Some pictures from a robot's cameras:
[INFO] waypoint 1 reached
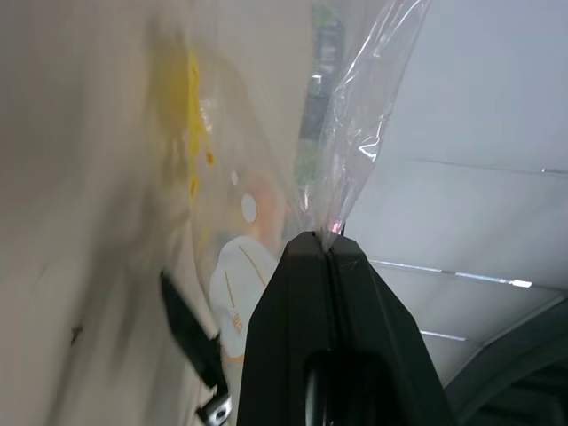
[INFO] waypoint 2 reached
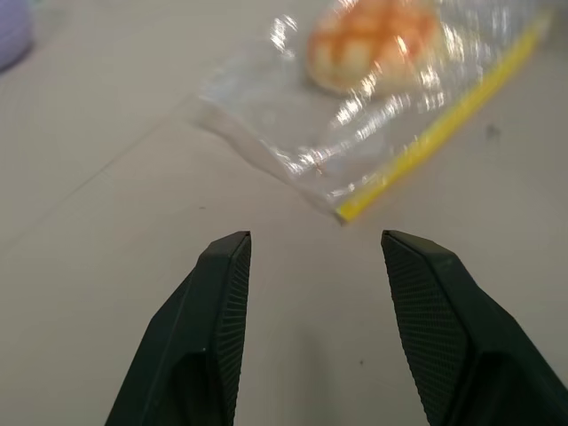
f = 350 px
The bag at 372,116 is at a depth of 192mm.
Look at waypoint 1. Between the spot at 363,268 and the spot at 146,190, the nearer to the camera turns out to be the spot at 363,268.
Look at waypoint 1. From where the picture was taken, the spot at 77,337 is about 133mm away.
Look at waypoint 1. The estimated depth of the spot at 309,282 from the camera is 70mm.
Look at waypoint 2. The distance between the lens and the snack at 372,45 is 217mm.
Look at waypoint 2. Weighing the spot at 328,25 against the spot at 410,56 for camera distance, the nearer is the spot at 410,56.
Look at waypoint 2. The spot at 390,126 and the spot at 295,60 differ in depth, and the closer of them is the spot at 390,126.
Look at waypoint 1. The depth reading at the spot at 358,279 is 69mm.
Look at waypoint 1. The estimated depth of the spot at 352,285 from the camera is 68mm.
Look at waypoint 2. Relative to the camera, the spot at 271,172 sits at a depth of 182mm.
